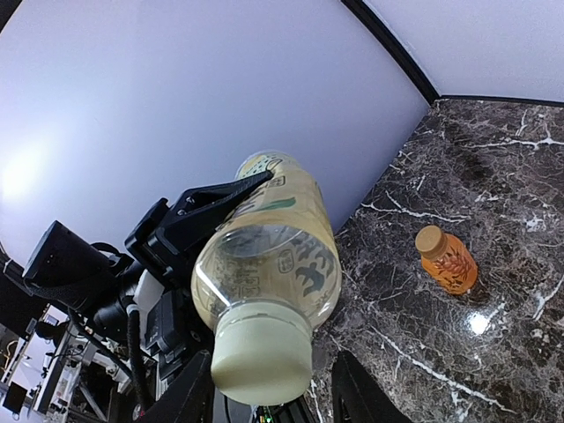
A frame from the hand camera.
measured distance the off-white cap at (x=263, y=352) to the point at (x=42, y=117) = 682 millimetres
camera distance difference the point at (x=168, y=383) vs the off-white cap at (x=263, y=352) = 43 millimetres
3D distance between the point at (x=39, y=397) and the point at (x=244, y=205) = 917 millimetres
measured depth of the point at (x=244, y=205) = 146 millimetres
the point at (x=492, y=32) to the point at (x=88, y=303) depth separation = 180 millimetres
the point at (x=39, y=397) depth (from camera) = 553 millimetres
